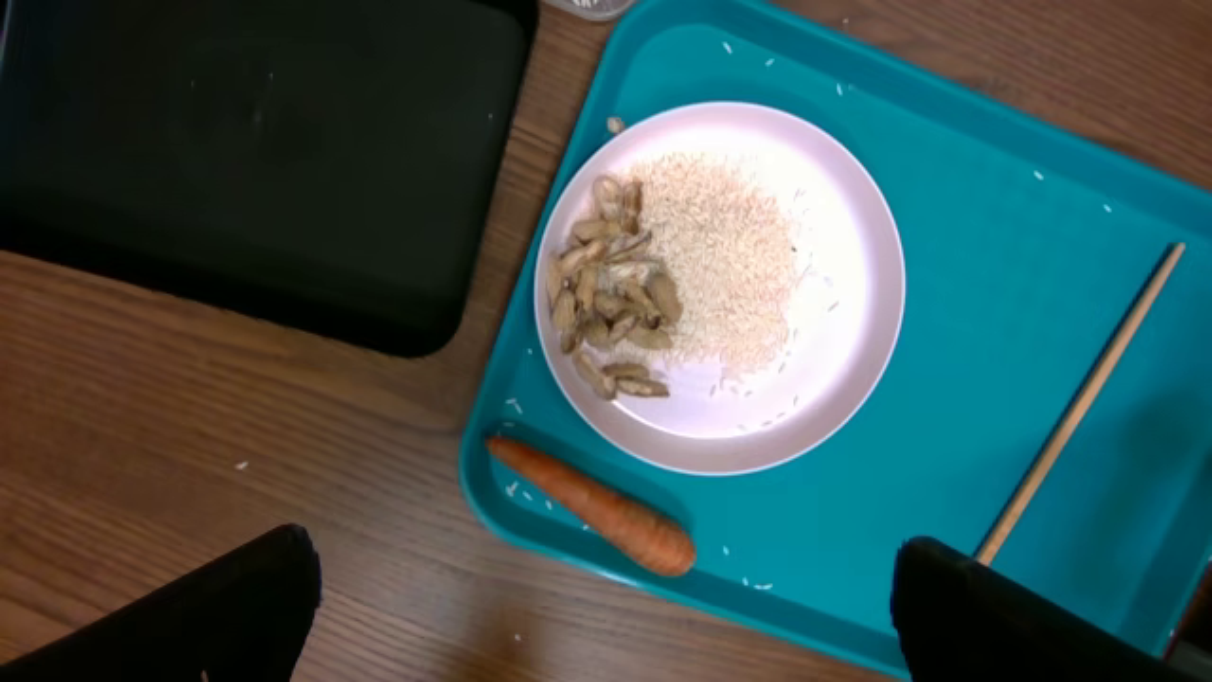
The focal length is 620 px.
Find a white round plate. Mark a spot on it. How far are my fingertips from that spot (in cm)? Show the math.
Where the fingertips would meet: at (602, 560), depth ≈ 9.5 cm
White round plate: at (733, 425), depth ≈ 33.5 cm
Ahead = object depth - fingertip depth = 33.5 - 9.5 = 24.0 cm
Right of the fingertips ≈ 6.9 cm
Down from the fingertips ≈ 1.1 cm
Straight-line distance = √(ahead² + right² + down²) = √(24.0² + 6.9² + 1.1²) = 25.0 cm
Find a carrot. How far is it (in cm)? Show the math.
Pixel: (646, 537)
Edges: (486, 441), (691, 564)
Apparent size = √((691 - 486)² + (564 - 441)²) = 239 px
True size ≈ 12.6 cm
Distance = focal length × true size / apparent size = 620 × 12.6 / 239 = 32.7 cm
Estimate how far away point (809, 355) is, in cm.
33.0
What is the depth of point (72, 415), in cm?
32.7
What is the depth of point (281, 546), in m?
0.09
